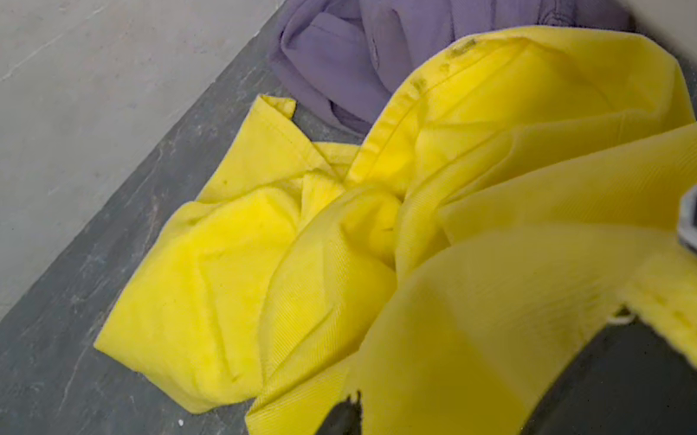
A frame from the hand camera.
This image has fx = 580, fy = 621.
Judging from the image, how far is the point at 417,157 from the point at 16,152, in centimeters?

The distance is about 43.4 cm.

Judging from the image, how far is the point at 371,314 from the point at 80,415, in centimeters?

The distance is about 32.4 cm.

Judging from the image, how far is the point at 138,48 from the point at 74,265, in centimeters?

The distance is about 20.8 cm.

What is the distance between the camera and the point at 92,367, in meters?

Roughly 0.569 m.

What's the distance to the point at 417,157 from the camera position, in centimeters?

Its depth is about 34.9 cm.

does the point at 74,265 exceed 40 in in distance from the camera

No.

